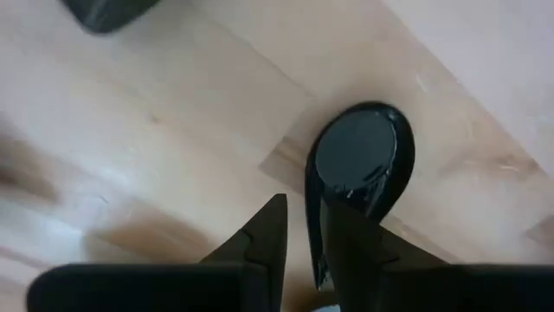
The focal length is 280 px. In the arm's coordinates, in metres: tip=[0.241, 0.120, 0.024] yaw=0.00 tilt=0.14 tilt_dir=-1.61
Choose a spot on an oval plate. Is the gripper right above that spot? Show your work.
Oval plate: at (363, 156)
Spot straight below the gripper: (301, 168)
Offset right in the image ≈ 0.028 m
Offset up in the image ≈ 0.008 m
Image right, in the arm's axes = (cos(yaw), sin(yaw)) = (cos(0.00), sin(0.00)) = (1.000, 0.000)
Image up, in the arm's axes = (-sin(yaw), cos(yaw)) = (0.000, 1.000)
Move = offset right × image right + offset up × image up = 0.028 × (1.000, 0.000) + 0.008 × (0.000, 1.000) = (0.028, 0.008) m
Goal = tip + move = (0.241, 0.120) + (0.028, 0.008) = (0.269, 0.128) m
Length of the move = √(0.028² + 0.008²) = 0.029 m
Lined up (within 0.02 m)? 0.029 ≥ 0.02, so no
